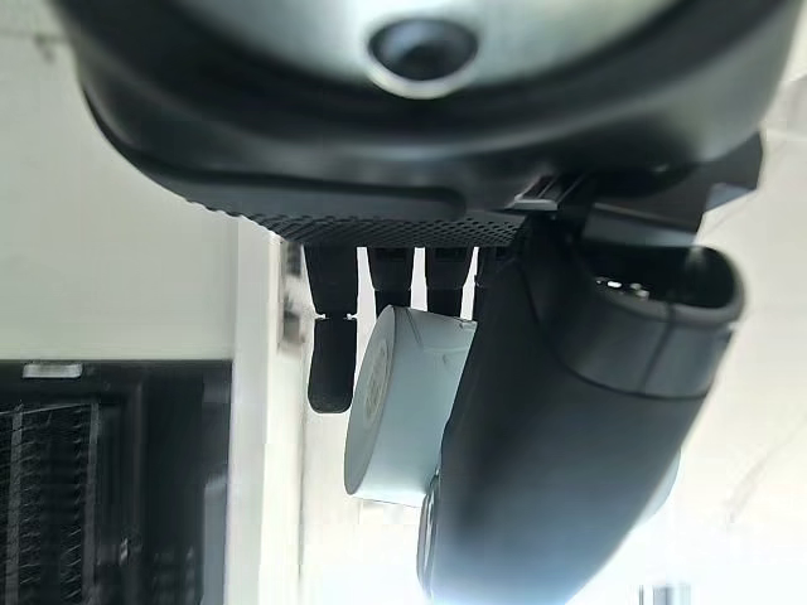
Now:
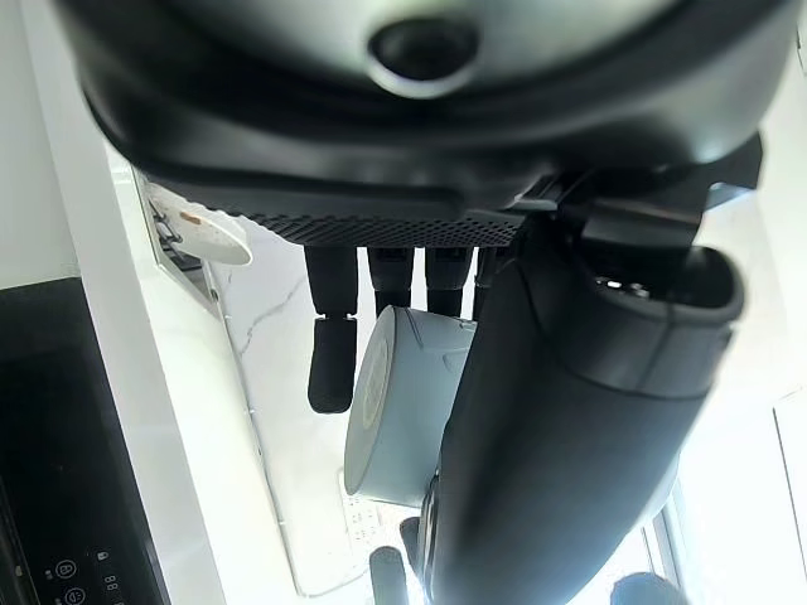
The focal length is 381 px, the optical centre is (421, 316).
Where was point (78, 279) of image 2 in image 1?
[232, 358]
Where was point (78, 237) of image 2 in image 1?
[242, 337]
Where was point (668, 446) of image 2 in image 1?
on the gripper
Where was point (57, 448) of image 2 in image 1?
[191, 467]
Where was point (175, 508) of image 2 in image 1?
[253, 531]
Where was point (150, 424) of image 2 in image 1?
[252, 470]
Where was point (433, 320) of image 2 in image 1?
on the gripper
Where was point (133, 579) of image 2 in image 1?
[211, 568]
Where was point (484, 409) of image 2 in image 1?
on the gripper
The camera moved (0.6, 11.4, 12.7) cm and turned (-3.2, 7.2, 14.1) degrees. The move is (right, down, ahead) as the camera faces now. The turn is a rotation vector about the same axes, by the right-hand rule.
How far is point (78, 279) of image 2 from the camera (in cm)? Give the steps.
Same point in image 1: (232, 358)
Lens distortion: small
With the camera's turn undone = (232, 358) rotated by (3.2, -7.2, -14.1) degrees = (185, 393)
Shift in y = 393 − 279 = 114 px
Pixels from centre = 393 − 316 = 77 px
Depth = (focal length × move down − pixels from centre × move ahead) / shift = (381 × 11.4 − 77 × 12.7) / 114 = (4343.4 − 977.9) / 114 = 3365.5 / 114 = 29.5 cm
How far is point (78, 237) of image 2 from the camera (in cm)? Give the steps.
Same point in image 1: (242, 337)
Lens distortion: small
With the camera's turn undone = (242, 337) rotated by (3.2, -7.2, -14.1) degrees = (190, 368)
Shift in y = 368 − 237 = 131 px
Pixels from centre = 368 − 316 = 52 px
Depth = (focal length × move down − pixels from centre × move ahead) / shift = (381 × 11.4 − 52 × 12.7) / 131 = (4343.4 − 660.4) / 131 = 3683 / 131 = 28.1 cm
